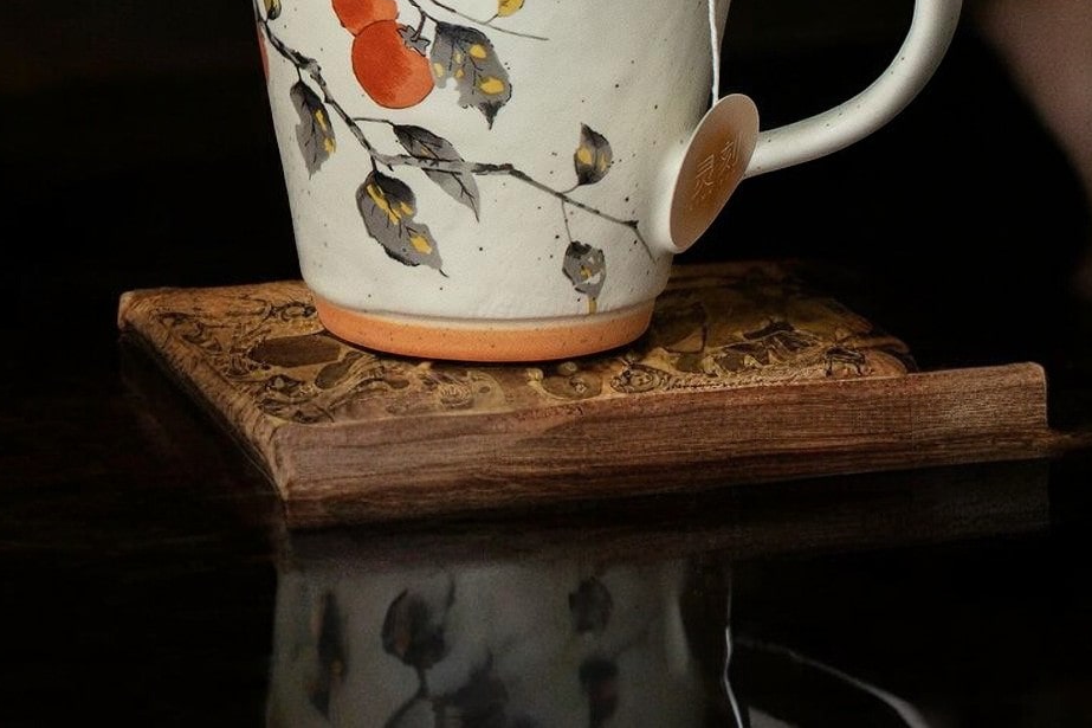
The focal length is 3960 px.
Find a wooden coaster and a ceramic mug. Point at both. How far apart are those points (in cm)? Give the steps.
Wooden coaster: at (579, 414), depth ≈ 62.1 cm
Ceramic mug: at (525, 0), depth ≈ 62.1 cm
Difference across the image ≈ 6.6 cm
Depth difference = 62.1 - 62.1 = 0.0 cm
Distance = √(difference across the image² + depth difference²) = √(6.6² + 0.0²) = 6.6 cm
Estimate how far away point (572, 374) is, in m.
0.64
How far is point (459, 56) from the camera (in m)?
0.62
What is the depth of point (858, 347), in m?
0.66
